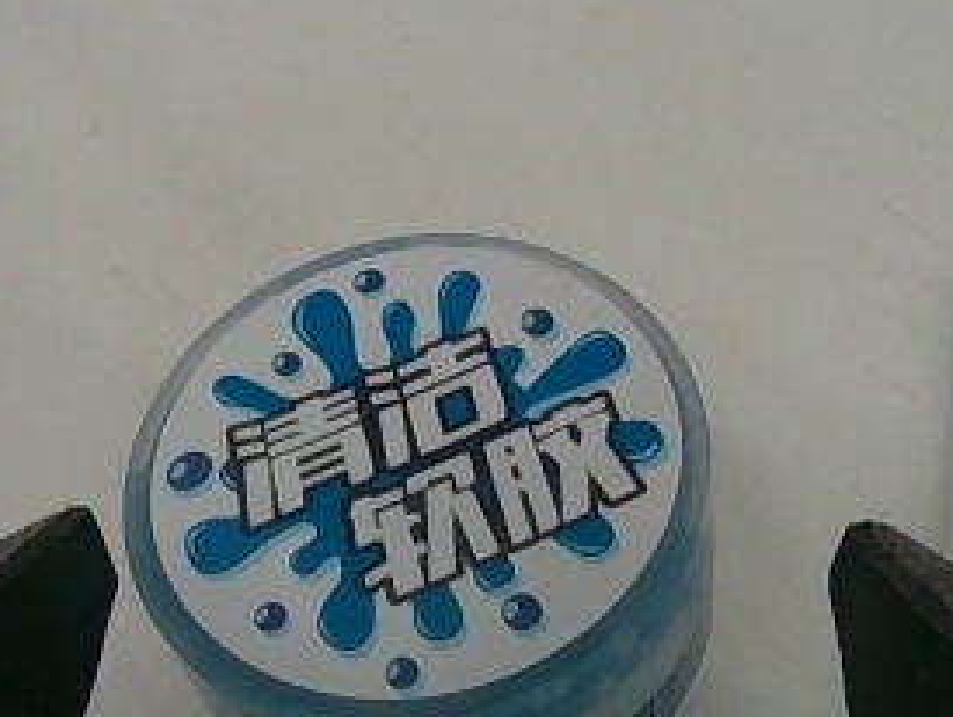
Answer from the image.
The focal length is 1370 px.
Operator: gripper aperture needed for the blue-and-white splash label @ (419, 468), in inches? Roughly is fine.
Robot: roughly 2 in
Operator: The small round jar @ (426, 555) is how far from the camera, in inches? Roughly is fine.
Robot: roughly 5 in
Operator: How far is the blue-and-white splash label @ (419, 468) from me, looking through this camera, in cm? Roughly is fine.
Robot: roughly 14 cm
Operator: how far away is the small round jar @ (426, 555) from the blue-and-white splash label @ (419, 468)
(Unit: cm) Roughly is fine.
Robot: roughly 1 cm
